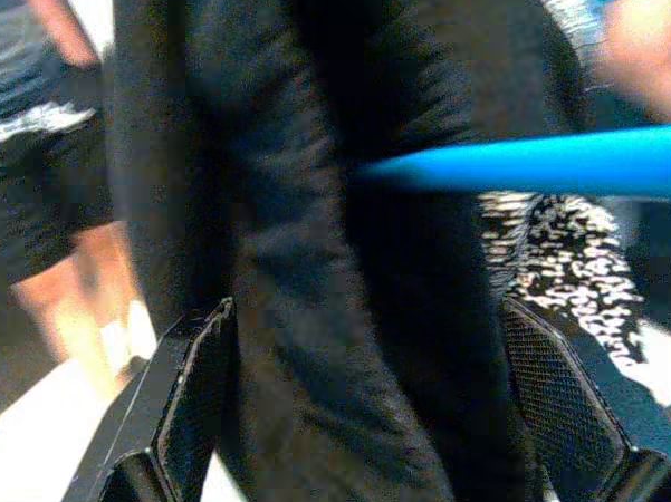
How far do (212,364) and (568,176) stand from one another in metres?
0.073

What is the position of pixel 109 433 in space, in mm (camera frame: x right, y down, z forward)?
(-34, 27, 66)

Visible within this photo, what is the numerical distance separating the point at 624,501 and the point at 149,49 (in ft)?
0.374

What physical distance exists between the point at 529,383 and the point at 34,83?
3.518ft

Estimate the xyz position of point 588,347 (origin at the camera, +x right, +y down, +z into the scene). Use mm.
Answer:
(47, 18, 83)

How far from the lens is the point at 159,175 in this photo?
9.9 centimetres

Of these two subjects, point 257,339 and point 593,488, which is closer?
point 593,488

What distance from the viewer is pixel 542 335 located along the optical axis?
0.296 ft

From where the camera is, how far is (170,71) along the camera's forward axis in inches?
3.62

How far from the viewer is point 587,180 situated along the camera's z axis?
6.3cm

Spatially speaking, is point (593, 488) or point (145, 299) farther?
point (145, 299)

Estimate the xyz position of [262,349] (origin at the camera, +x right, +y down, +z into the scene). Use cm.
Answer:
(-1.8, 2.4, 10.8)

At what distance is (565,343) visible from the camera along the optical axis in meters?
0.085

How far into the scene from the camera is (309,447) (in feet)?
0.352

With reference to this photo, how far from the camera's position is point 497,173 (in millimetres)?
73

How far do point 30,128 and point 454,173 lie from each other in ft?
3.422

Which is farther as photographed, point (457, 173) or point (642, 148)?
point (457, 173)

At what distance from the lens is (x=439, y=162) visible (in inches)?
3.16

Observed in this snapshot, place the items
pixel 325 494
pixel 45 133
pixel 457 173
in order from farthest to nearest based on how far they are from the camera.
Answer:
pixel 45 133, pixel 325 494, pixel 457 173

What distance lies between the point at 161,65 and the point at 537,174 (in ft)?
0.247

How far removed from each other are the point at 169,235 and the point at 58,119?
3.218 feet

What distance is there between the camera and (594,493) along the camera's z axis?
0.066m

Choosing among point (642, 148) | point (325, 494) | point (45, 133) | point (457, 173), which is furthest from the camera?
point (45, 133)
